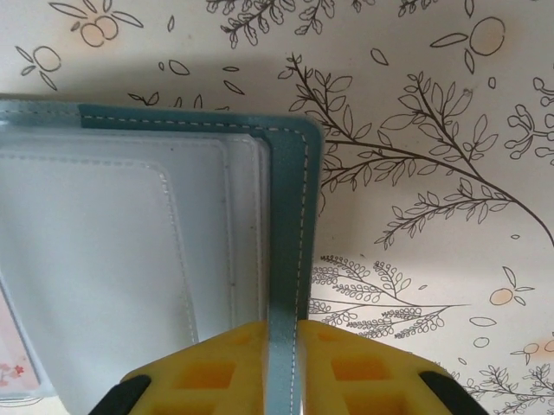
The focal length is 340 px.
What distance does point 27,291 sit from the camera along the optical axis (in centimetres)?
10.3

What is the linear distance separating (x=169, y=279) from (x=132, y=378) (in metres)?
0.04

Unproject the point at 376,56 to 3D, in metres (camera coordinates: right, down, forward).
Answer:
(0.024, -0.038, 0.085)

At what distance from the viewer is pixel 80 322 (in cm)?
10.9

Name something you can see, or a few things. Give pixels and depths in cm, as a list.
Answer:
- pink credit card (13,363): 11.8 cm

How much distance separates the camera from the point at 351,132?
93 millimetres

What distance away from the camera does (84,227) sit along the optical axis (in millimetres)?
94

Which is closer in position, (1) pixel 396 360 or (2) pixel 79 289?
(1) pixel 396 360

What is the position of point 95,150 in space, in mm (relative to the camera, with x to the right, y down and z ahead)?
(-47, -15, 85)

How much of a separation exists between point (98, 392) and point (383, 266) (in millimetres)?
114

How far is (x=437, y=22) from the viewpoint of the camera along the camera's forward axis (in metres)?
0.08

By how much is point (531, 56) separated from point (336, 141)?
55 millimetres

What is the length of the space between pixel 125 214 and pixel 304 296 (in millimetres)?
60

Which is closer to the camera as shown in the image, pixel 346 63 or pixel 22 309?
pixel 346 63

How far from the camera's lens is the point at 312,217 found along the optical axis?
99 mm

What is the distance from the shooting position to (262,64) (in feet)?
0.28

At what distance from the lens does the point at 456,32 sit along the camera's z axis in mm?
84
